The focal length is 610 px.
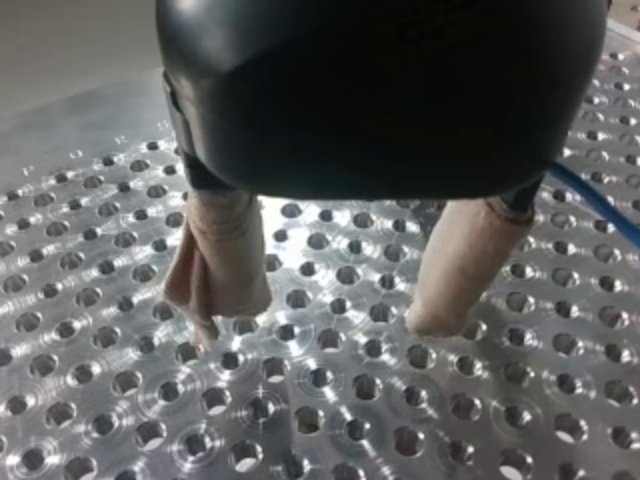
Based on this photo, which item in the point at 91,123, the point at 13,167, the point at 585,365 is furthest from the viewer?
the point at 91,123

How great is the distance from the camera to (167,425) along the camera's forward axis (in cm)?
17.2

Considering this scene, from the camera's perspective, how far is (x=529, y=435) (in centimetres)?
16.6

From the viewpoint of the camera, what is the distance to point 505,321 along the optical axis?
19.4cm

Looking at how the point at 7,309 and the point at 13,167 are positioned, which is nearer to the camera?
the point at 7,309

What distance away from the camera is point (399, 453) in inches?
6.43

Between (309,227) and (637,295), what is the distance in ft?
0.372

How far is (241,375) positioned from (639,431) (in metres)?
0.113

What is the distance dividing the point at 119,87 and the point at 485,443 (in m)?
0.239

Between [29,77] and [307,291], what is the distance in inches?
8.22

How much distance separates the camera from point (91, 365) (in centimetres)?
18.8

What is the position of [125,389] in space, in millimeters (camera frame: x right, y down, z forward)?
(-59, 45, 181)

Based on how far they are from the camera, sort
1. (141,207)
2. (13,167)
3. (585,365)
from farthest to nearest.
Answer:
1. (13,167)
2. (141,207)
3. (585,365)

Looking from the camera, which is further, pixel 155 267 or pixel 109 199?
pixel 109 199

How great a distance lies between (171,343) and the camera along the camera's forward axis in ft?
0.631

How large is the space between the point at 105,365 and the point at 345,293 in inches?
3.15

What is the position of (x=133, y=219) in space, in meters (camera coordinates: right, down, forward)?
(-0.072, -0.008, 0.235)

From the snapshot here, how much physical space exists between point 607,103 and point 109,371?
0.781 feet

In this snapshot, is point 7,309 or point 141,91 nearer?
point 7,309

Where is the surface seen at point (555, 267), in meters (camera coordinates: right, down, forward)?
(0.080, 0.009, 0.209)

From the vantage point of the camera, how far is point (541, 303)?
199 mm

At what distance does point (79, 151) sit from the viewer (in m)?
0.267

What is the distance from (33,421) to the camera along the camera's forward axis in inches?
6.87
